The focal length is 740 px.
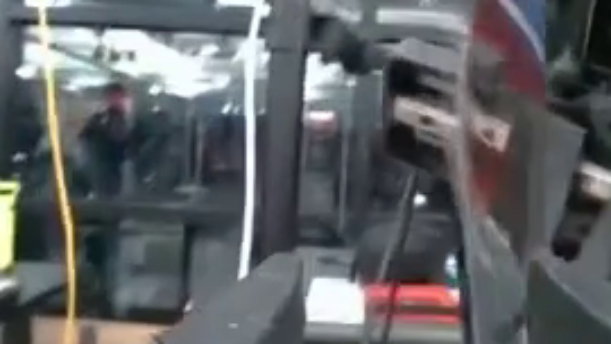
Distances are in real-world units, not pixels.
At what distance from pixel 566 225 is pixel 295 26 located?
2.173 feet

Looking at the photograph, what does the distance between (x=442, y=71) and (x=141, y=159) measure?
3.199 m

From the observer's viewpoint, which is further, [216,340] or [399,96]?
[399,96]

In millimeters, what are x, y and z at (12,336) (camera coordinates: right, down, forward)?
(-770, 431, 1971)

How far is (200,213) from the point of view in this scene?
11.132 feet

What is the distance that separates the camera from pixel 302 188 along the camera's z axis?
0.920 metres

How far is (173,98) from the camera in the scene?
3384 millimetres

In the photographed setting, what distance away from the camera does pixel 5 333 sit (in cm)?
196.6

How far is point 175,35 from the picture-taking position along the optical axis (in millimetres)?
3366

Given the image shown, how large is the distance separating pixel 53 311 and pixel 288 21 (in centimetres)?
148.5

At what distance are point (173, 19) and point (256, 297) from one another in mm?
3403

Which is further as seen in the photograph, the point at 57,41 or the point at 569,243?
the point at 57,41

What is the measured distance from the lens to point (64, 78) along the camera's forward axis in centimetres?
334.5

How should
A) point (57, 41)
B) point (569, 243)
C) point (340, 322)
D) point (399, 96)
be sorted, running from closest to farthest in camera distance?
1. point (569, 243)
2. point (399, 96)
3. point (340, 322)
4. point (57, 41)

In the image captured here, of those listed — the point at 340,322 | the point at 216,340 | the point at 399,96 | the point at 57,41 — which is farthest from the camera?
the point at 57,41

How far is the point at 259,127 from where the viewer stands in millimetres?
893

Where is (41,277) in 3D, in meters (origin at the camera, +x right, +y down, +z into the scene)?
(-0.715, 0.285, 2.031)

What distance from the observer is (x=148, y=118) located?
337.9 centimetres

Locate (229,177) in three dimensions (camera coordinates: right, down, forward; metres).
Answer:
(-0.346, 0.023, 3.409)

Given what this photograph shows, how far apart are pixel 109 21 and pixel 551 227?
10.913 ft

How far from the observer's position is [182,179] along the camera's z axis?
11.117 ft

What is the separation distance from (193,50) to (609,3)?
3242mm
